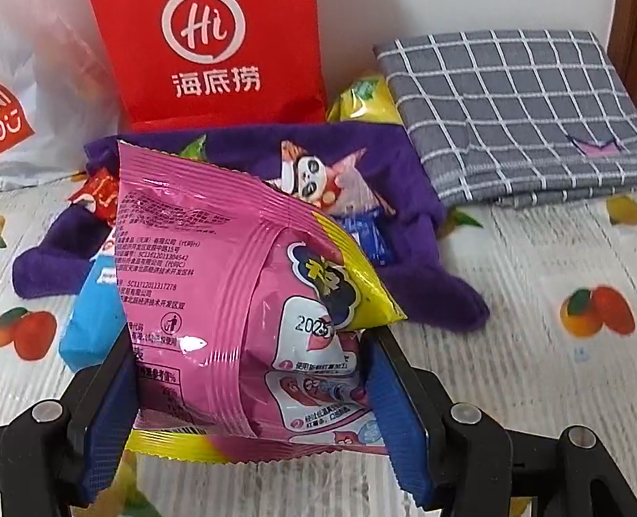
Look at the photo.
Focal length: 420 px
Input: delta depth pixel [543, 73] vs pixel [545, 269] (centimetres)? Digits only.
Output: 10.8
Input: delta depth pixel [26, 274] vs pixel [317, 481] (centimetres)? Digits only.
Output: 8.0
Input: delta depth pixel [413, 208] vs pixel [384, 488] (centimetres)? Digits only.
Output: 11.8
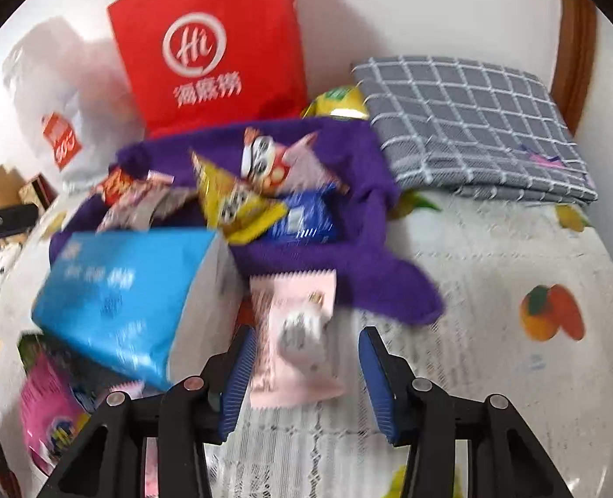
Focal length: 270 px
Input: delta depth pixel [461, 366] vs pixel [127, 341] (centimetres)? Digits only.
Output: 3.0
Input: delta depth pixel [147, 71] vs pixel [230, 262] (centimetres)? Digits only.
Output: 9.0
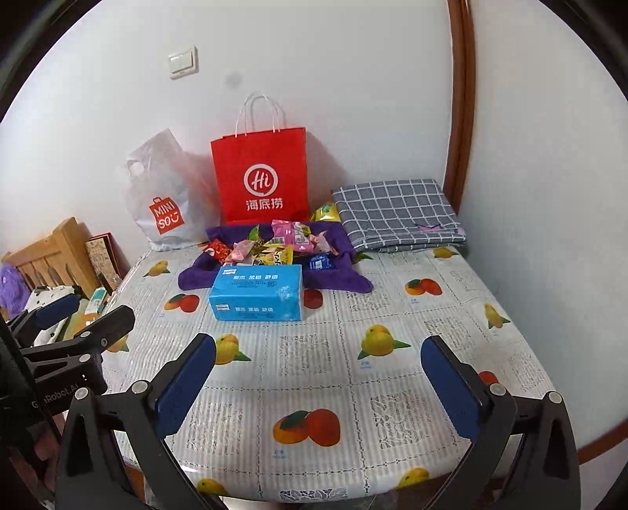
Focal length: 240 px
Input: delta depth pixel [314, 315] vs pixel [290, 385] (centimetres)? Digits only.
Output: 11.1
